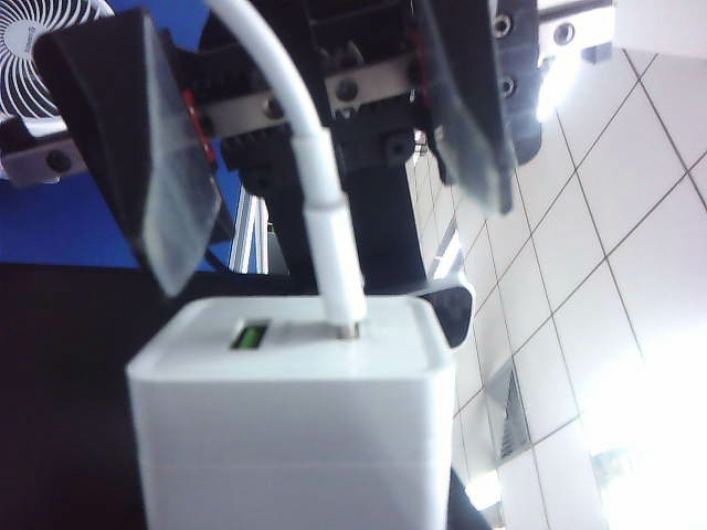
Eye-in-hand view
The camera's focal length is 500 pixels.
(1) What's the depth of the spot at [101, 30] in this frame?
A) 7 cm B) 11 cm
Solution: B
(2) For the log: distance between the spot at [41, 195] and the spot at [70, 248]?
A) 11 cm B) 25 cm C) 16 cm
Solution: A
(3) Is the spot at [295, 19] less than 9.9 cm from the camera?
A) Yes B) No
Solution: B
(4) Does the spot at [533, 40] appear deeper in the image than the spot at [73, 44]?
A) No B) Yes
Solution: B
(5) Can you estimate how far the spot at [101, 30] is from the spot at [21, 224]?
A) 193 cm B) 68 cm C) 115 cm D) 41 cm
Solution: B
(6) I need to know if the spot at [41, 195] is closer than 200 cm to the camera.
A) Yes B) No
Solution: A
(7) Please tell me the depth of the spot at [21, 224] as seen from the camera.
A) 129 cm B) 67 cm
Solution: B
(8) need distance the spot at [295, 19] to the spot at [533, 40]
A) 10 cm B) 7 cm
Solution: B
